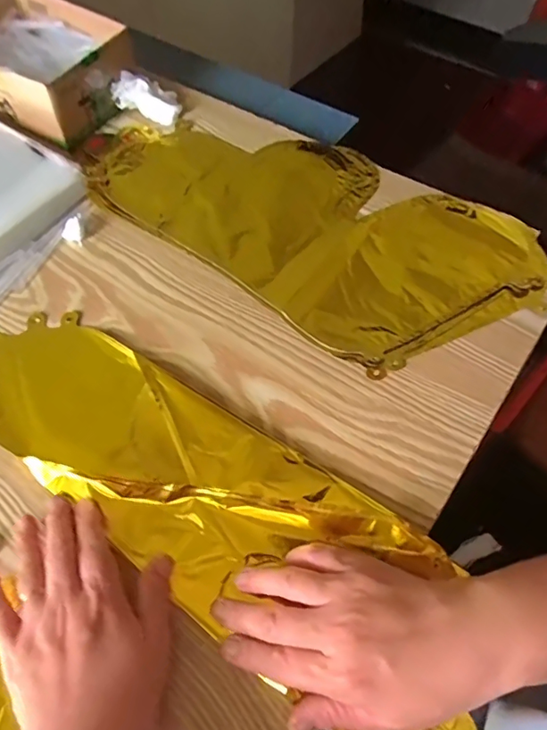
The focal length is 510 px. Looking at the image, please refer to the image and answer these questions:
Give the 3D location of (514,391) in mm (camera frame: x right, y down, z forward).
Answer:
(352, 40, 772)

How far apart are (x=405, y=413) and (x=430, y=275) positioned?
138 mm

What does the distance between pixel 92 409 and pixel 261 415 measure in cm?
13.4

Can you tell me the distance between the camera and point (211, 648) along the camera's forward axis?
30.5 cm

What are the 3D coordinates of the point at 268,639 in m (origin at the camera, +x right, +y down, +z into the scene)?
(-0.003, 0.156, 0.282)

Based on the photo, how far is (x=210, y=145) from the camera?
0.560 meters

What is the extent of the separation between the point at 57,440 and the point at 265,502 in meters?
0.167

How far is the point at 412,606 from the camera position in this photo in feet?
0.880

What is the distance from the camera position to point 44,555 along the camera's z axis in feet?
1.014

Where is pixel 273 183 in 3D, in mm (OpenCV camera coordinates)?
(-1, -179, 516)

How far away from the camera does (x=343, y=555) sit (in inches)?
11.87

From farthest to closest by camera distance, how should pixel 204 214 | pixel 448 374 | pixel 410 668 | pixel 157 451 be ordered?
pixel 204 214 > pixel 448 374 > pixel 157 451 > pixel 410 668

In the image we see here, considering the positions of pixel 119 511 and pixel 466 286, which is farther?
pixel 466 286

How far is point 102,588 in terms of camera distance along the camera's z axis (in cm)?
28.9

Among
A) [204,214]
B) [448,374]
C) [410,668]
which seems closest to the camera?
[410,668]

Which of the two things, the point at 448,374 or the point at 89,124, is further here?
the point at 89,124

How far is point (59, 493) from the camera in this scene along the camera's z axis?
355mm

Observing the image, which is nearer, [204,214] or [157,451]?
[157,451]

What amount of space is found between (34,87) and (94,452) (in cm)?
37.4

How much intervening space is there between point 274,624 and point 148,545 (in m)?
0.105

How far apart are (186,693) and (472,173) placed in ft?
3.082

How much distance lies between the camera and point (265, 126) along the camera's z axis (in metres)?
0.585

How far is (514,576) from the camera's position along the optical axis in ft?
0.925
